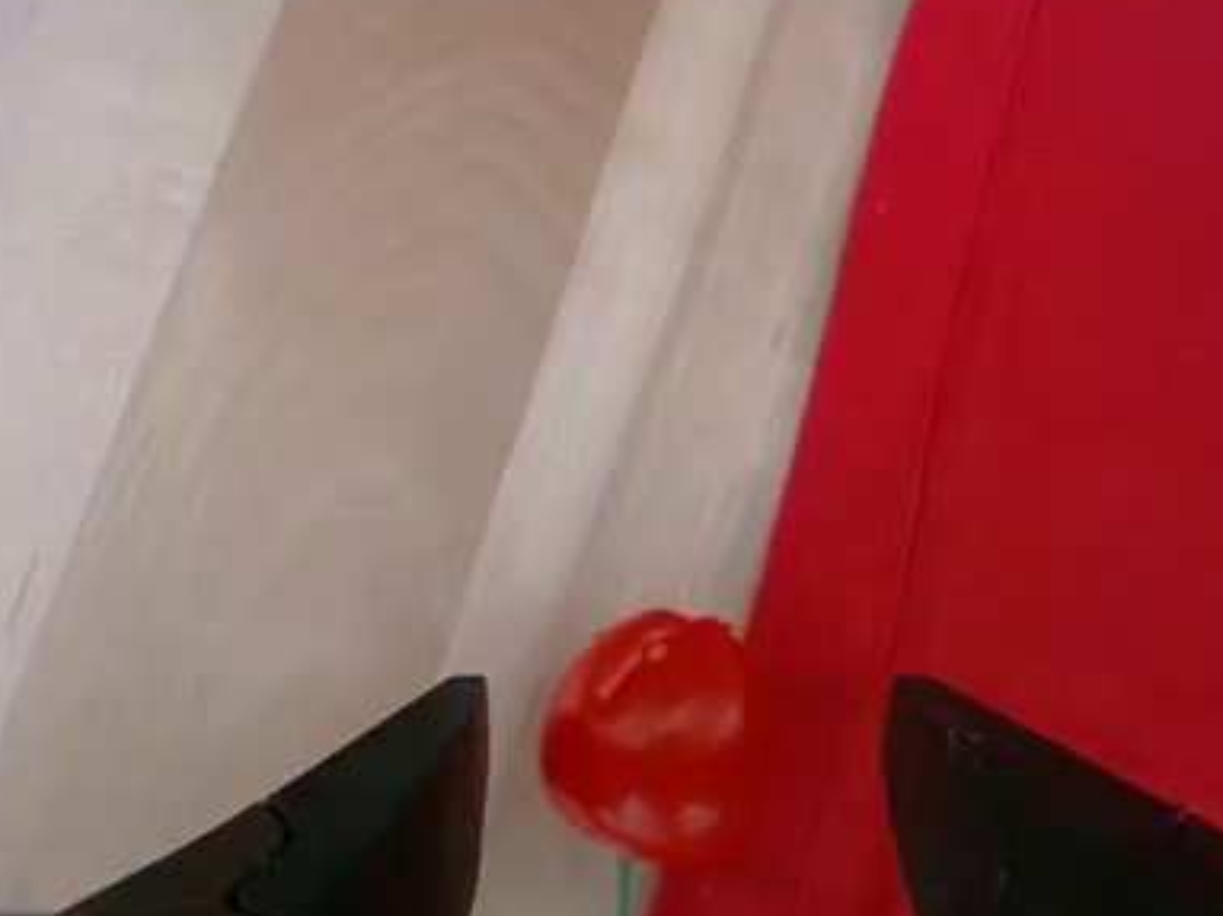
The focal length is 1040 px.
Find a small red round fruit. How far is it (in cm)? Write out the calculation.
Pixel: (643, 735)
Edge pixels: (646, 614), (646, 860)
Size in the image = 860 - 614 = 246 px
Physical size ≈ 2.5 cm
Depth = focal length * physical size / size in the image = 1040 * 2.5 / 246 = 10.6 cm
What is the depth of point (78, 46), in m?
0.13
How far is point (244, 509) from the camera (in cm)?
12.2
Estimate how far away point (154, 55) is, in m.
0.13
